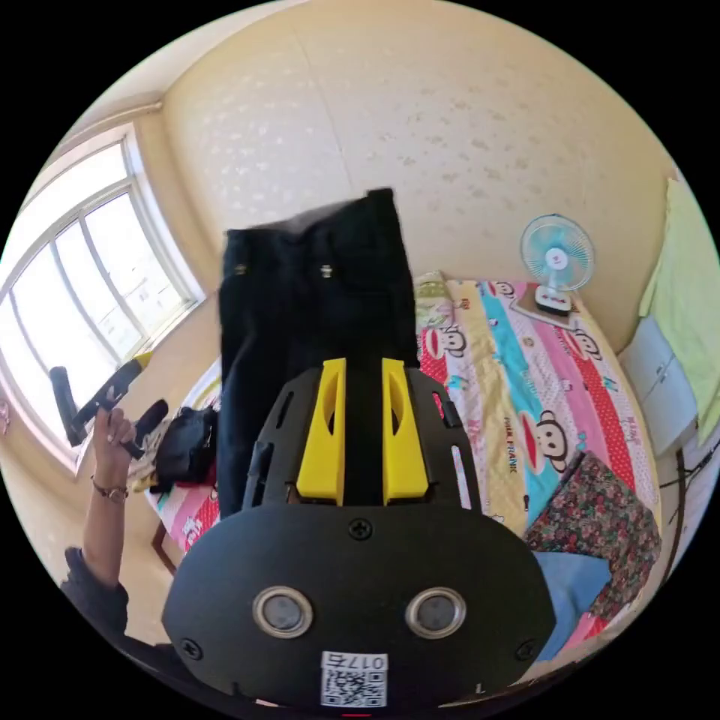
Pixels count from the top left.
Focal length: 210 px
- lens-to-spot at (535, 467) distance: 39.5 centimeters
- farther from viewpoint the spot at (280, 218) vs the spot at (421, 320): The spot at (280, 218)
- 3D dist the spot at (421, 320) to the spot at (481, 469): 63.4 centimeters
- closer to camera (the spot at (479, 303) vs the spot at (472, 367)): The spot at (472, 367)
- nearer to lens (the spot at (481, 469) / the spot at (455, 265)): The spot at (481, 469)
